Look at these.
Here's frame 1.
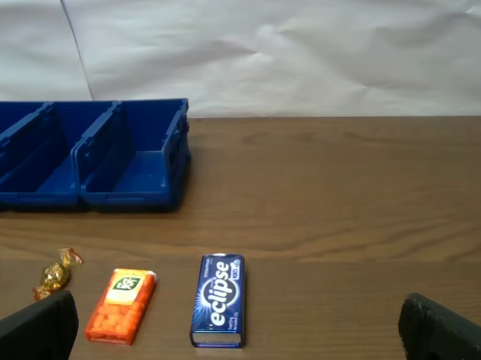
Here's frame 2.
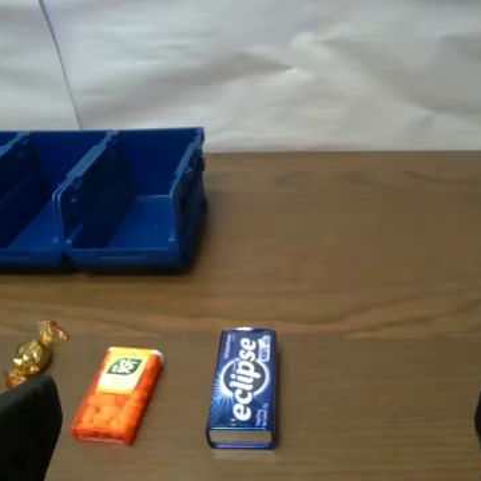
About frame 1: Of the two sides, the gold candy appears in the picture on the left.
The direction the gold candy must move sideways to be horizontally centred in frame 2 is right.
